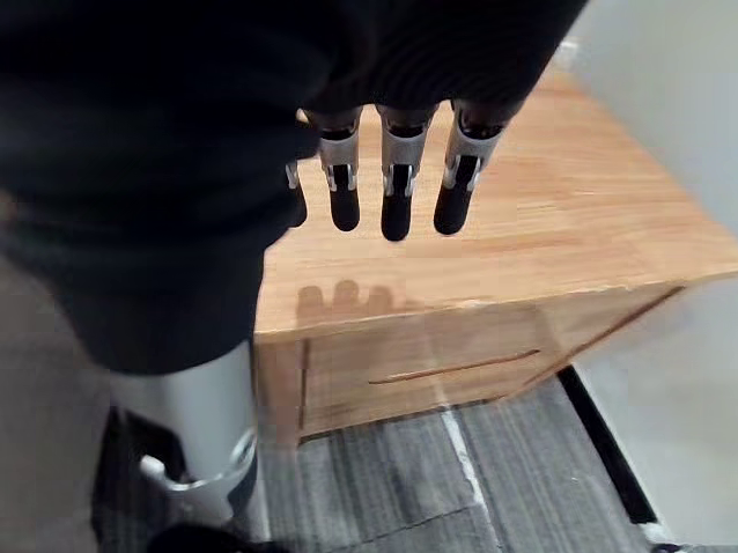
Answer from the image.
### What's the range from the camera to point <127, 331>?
Approx. 5.8 centimetres.

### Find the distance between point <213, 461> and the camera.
Approx. 8.0 centimetres.

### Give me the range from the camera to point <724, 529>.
Approx. 49.4 centimetres.

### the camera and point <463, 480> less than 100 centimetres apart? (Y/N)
Y.

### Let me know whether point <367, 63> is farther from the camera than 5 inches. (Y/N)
N.

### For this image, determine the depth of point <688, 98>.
Approx. 49.9 centimetres.

